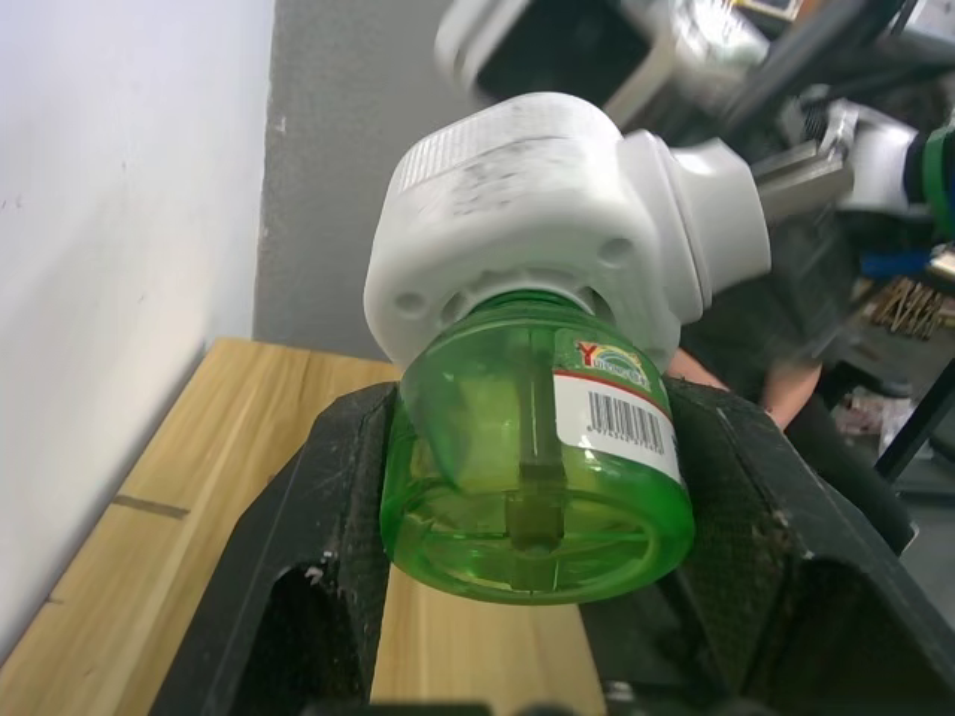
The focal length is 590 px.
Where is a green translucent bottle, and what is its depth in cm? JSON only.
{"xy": [534, 491], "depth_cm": 6.4}
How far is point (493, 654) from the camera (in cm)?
31.5
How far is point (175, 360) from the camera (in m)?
0.45
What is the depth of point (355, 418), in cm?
8.0
